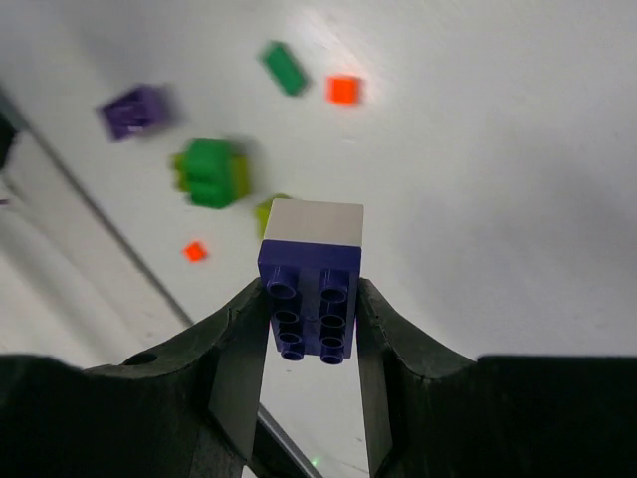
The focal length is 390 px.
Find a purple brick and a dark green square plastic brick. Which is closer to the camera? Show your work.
Purple brick: pixel (311, 279), depth: about 12.2 cm
Dark green square plastic brick: pixel (277, 59), depth: about 24.8 cm
Comparison: 12.2 < 24.8
Closer to the camera: purple brick
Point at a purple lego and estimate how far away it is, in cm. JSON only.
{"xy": [137, 110], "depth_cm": 30.6}
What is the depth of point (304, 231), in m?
0.126
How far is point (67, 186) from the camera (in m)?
0.423
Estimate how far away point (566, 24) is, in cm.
18.3
